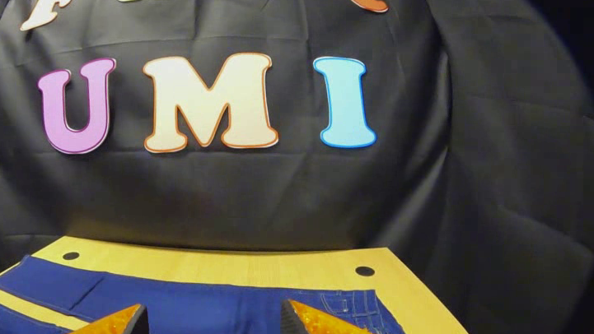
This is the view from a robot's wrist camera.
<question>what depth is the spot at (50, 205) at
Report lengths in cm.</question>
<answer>I'd say 54.0 cm.</answer>
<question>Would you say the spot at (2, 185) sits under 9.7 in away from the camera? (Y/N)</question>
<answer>N</answer>
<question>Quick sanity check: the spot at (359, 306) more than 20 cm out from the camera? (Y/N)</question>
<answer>Y</answer>
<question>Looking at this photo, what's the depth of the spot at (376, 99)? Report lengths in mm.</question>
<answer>761 mm from the camera.</answer>
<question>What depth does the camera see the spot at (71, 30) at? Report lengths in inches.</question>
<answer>I'd say 19.6 in.</answer>
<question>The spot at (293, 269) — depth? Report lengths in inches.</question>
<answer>That's 26.0 in.</answer>
